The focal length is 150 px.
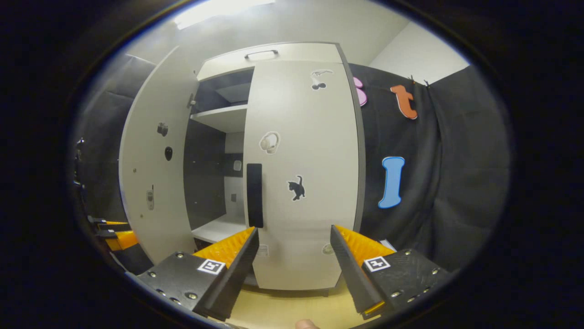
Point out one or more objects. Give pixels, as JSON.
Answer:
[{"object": "plain white wall", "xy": [424, 57]}, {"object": "bright ceiling lamp", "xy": [219, 8]}]

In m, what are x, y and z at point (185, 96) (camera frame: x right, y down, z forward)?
(-0.338, -0.255, 0.313)

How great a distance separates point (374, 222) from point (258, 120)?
2.704 feet

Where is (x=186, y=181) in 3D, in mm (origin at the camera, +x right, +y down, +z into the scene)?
(-344, 51, 384)

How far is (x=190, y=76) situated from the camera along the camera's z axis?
304 mm

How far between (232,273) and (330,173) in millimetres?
242

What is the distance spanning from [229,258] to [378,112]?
862mm

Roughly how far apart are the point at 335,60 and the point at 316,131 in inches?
12.42

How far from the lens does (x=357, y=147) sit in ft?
0.892

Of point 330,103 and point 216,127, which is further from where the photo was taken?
point 216,127

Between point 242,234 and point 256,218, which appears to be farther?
point 256,218

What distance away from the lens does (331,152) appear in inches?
10.64

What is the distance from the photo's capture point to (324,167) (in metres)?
0.270

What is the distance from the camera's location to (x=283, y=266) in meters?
0.268

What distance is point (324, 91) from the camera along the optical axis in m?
0.275

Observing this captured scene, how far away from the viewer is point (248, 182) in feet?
0.848

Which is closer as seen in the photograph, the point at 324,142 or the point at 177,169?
the point at 324,142

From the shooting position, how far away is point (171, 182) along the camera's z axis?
307 mm
